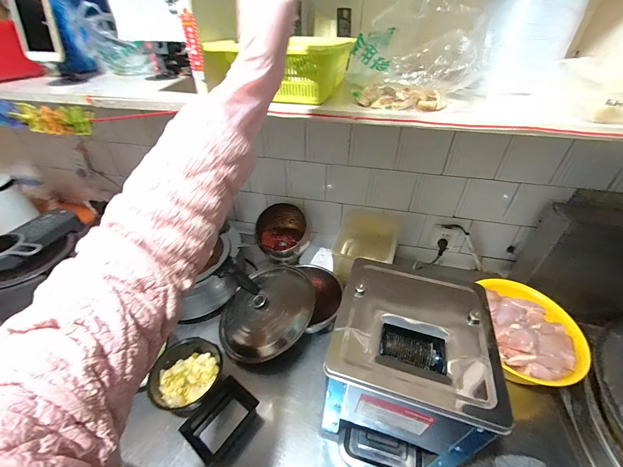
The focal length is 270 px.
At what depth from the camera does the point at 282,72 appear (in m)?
0.30

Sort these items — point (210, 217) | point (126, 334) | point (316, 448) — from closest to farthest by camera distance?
point (126, 334), point (210, 217), point (316, 448)

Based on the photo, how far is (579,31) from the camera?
24.98 inches

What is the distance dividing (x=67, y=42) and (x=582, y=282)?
1647 millimetres

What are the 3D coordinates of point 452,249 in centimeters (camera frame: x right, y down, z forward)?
(53.7, 6.2, 104.2)

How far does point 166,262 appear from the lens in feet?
0.94

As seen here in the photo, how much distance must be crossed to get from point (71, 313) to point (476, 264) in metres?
1.20

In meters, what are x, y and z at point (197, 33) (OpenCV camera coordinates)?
(-0.183, -0.320, 0.440)

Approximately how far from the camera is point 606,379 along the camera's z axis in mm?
653

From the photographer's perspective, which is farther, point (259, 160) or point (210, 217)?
point (259, 160)

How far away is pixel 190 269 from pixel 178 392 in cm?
52.5

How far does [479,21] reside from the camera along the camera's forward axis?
419 millimetres

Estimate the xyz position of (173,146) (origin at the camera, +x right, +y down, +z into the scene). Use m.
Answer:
(-0.141, -0.089, 0.279)

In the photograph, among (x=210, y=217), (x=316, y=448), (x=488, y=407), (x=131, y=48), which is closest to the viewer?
(x=210, y=217)

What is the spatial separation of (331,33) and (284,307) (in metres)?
0.71

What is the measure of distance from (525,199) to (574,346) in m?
0.44

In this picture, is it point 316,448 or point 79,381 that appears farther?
point 316,448

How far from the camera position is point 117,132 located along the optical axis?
3.822ft

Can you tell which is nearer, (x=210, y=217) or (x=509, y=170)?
(x=210, y=217)

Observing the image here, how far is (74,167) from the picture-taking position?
1260 millimetres

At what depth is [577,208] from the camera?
0.86 meters

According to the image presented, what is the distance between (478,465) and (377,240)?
677 millimetres

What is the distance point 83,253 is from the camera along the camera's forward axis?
264 mm
